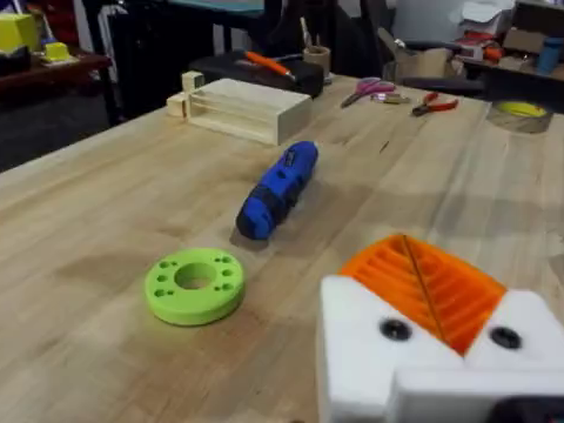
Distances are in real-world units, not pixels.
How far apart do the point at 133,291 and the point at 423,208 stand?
0.349m

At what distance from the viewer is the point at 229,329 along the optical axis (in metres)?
0.367

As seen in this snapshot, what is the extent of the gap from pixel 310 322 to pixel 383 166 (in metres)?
0.326

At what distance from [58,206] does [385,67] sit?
4.106 feet

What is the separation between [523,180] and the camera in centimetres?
59.3

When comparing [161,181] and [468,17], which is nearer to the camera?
[161,181]

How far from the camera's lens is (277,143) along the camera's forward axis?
68.0cm

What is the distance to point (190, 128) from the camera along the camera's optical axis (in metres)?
0.738

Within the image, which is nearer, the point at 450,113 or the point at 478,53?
the point at 450,113

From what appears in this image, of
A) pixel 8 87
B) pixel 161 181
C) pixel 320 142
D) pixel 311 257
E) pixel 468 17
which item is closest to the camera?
pixel 311 257

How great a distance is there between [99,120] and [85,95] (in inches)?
24.11

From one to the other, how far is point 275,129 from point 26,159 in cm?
243.3

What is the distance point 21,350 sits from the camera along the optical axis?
0.349 meters

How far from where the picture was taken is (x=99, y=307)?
1.274ft

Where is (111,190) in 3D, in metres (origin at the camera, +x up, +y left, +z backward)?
(0.026, 0.219, -0.561)

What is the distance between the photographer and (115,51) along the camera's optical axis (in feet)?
8.434

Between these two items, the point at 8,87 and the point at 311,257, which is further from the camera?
the point at 8,87

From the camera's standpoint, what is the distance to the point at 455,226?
0.498m

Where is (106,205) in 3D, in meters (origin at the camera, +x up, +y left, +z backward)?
(0.008, 0.214, -0.533)

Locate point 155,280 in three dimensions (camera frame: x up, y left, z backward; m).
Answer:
(-0.062, 0.113, -0.388)

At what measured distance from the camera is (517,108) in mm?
775

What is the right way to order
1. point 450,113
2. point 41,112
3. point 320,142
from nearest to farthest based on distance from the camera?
point 320,142
point 450,113
point 41,112

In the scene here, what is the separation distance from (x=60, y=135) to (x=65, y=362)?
291.9 centimetres
